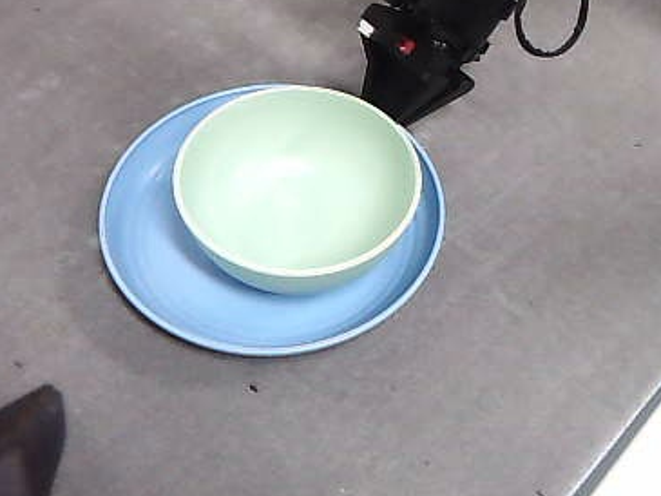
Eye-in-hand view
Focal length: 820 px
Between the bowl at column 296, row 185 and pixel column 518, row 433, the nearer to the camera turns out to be pixel column 518, row 433.
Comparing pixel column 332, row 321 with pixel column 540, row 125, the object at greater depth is pixel column 540, row 125.
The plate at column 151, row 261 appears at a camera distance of four hundred eighty-one millimetres.
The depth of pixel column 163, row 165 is five hundred seventeen millimetres.
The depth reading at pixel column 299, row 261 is four hundred eighty-four millimetres.
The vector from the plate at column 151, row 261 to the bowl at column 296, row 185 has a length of one hundred millimetres.
